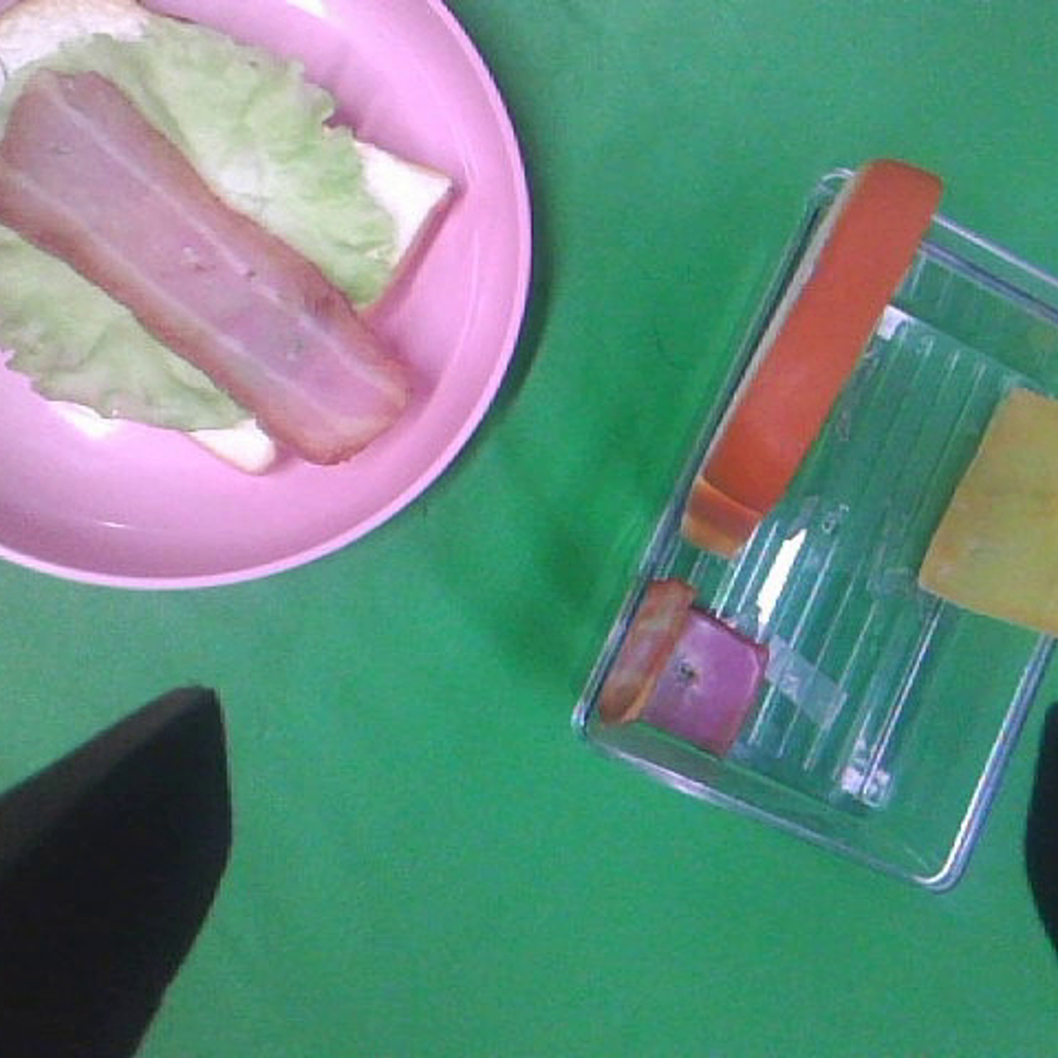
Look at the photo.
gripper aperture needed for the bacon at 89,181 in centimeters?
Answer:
4.3 cm
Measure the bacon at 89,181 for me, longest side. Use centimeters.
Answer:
13.4 cm
